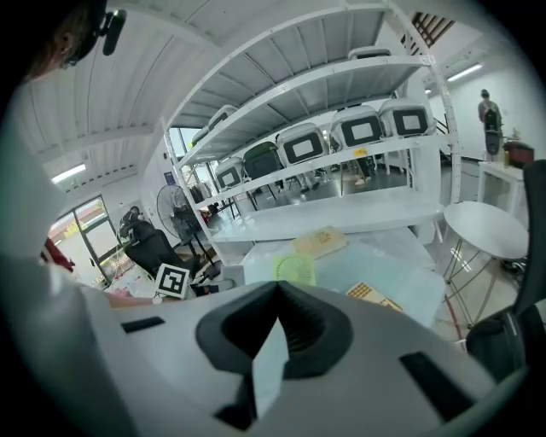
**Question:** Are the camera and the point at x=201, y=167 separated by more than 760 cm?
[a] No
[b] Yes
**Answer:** [a] No

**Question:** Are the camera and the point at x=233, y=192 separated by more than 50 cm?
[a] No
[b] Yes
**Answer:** [b] Yes

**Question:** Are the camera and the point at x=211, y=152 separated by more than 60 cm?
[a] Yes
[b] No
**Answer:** [a] Yes

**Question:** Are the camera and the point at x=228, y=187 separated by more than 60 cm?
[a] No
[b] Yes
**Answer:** [b] Yes

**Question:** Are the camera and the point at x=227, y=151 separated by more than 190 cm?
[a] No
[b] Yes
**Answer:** [a] No

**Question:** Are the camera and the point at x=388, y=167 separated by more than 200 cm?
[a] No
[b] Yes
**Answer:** [b] Yes

